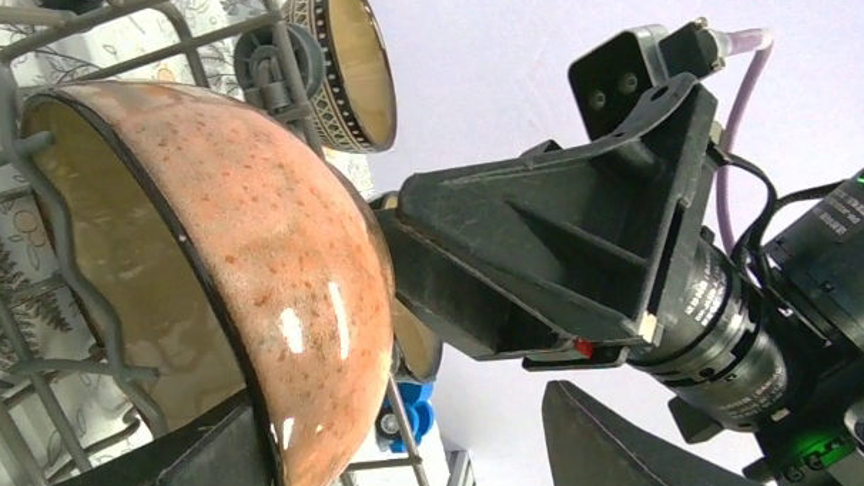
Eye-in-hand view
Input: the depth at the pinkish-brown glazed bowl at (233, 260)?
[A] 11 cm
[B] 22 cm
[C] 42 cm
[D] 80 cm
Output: [A] 11 cm
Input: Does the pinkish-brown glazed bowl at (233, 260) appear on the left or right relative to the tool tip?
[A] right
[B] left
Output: [B] left
